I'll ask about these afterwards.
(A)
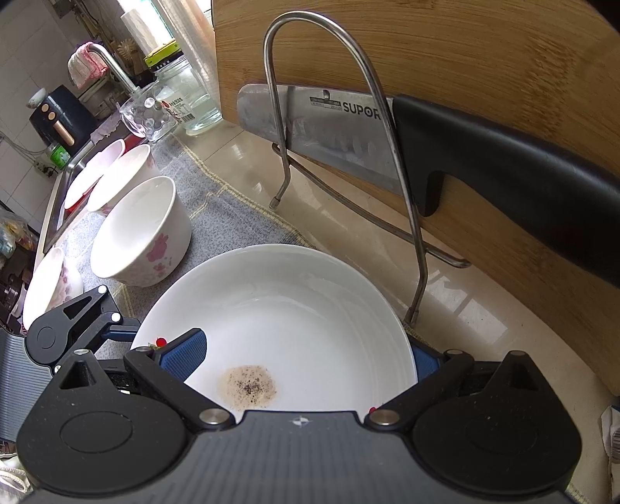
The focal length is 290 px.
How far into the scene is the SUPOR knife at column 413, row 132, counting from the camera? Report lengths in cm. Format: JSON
{"estimate_cm": 8.6}
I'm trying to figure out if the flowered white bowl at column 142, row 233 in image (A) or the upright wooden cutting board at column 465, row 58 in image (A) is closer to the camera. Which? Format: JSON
{"estimate": "upright wooden cutting board"}
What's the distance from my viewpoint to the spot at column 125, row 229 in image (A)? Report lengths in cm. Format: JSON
{"estimate_cm": 25.3}
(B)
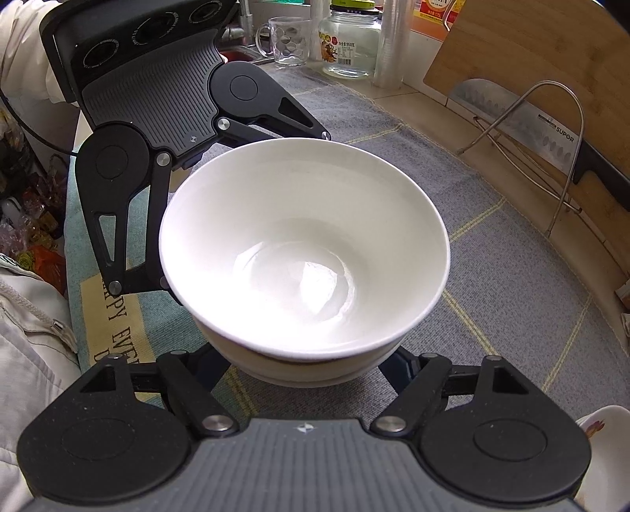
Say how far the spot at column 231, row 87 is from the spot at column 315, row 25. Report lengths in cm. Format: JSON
{"estimate_cm": 42.8}
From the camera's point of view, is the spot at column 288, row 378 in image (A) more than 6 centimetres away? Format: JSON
{"estimate": true}
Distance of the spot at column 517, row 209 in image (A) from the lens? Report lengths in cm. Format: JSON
{"estimate_cm": 6.7}
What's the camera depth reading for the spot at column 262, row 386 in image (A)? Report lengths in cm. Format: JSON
{"estimate_cm": 14.5}
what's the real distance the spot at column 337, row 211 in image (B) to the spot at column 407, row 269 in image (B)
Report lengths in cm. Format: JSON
{"estimate_cm": 4.6}
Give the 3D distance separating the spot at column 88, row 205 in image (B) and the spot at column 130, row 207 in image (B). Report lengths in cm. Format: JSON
{"estimate_cm": 15.3}
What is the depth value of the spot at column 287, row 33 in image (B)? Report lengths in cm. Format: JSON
{"estimate_cm": 38.7}
